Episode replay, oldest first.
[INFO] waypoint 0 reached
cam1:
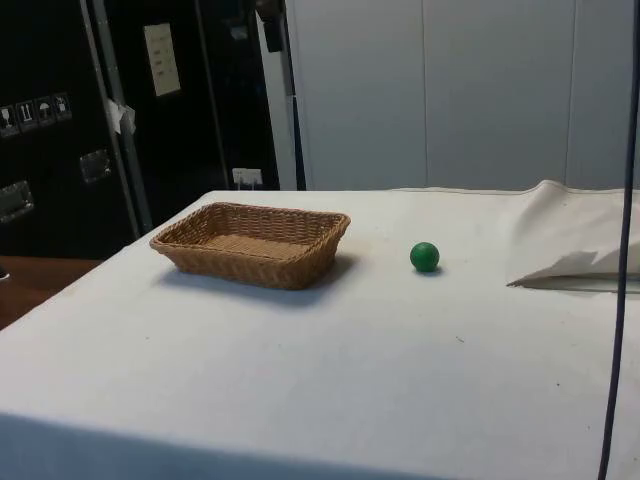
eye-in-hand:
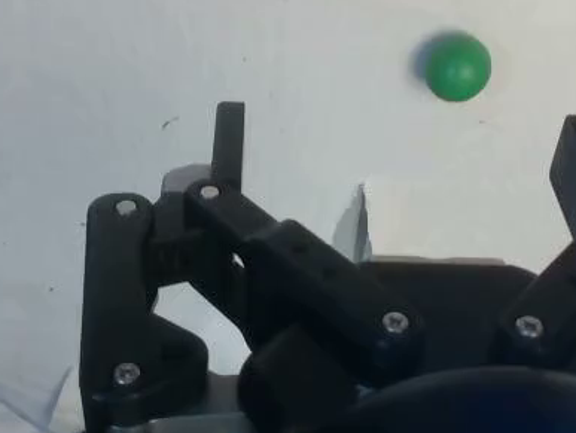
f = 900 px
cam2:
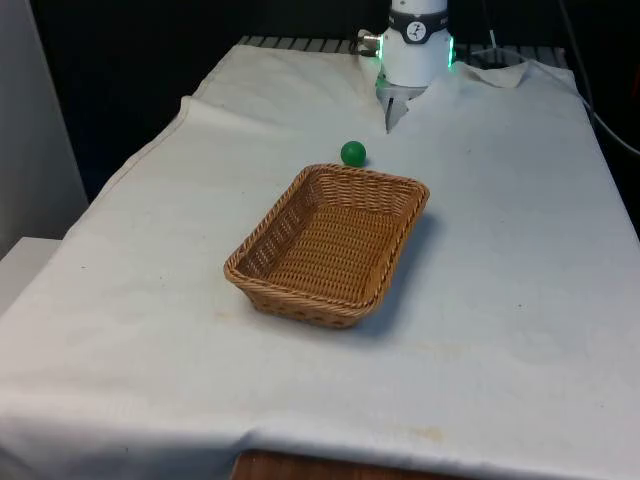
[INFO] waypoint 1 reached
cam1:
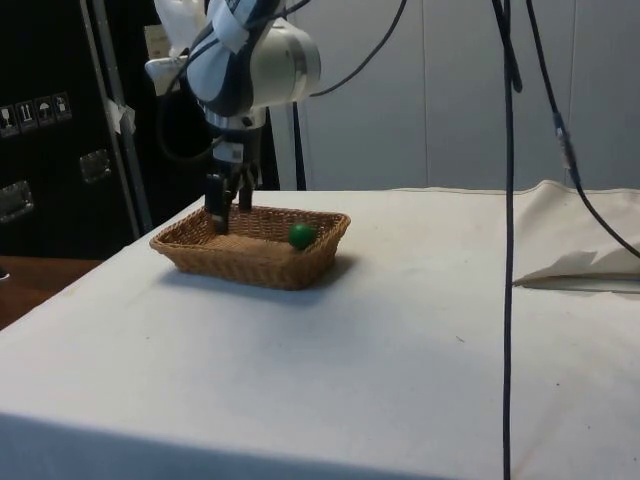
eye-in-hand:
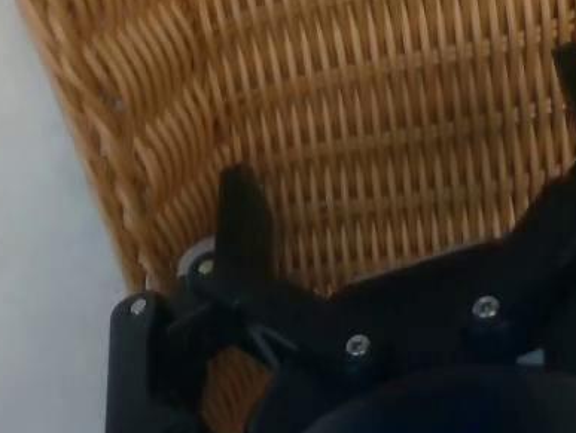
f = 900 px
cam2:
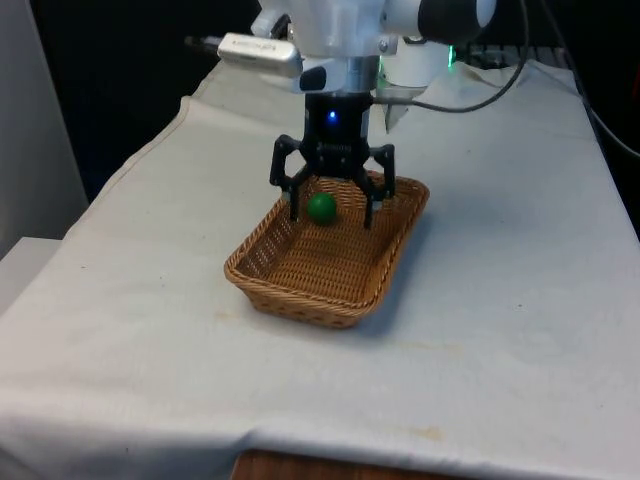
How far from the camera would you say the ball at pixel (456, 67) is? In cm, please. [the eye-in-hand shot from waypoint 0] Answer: The camera is separated from the ball at pixel (456, 67) by 57.9 centimetres.
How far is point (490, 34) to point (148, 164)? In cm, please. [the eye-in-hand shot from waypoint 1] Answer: A straight line from point (490, 34) to point (148, 164) would be 11.5 centimetres long.
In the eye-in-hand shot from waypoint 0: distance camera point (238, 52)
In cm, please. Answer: Point (238, 52) lies at roughly 61.3 centimetres from the camera.
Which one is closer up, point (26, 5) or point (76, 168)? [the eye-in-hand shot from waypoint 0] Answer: From the camera's viewpoint, the closer of point (26, 5) and point (76, 168) is point (26, 5).
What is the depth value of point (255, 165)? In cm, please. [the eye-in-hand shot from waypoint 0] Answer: Point (255, 165) lies at roughly 68.0 centimetres from the camera.
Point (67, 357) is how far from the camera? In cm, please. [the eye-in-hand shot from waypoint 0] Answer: Point (67, 357) lies at roughly 84.2 centimetres from the camera.
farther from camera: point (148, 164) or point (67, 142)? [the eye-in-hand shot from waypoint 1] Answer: Ranking point (148, 164) and point (67, 142) by depth, the farther comes out as point (67, 142).
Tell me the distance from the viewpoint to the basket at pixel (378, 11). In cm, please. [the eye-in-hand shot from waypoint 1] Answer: The picture puts the basket at pixel (378, 11) at a depth of 28.7 centimetres.
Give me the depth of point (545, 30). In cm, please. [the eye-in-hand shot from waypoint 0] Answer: The distance from the camera to point (545, 30) comes out to 59.9 centimetres.
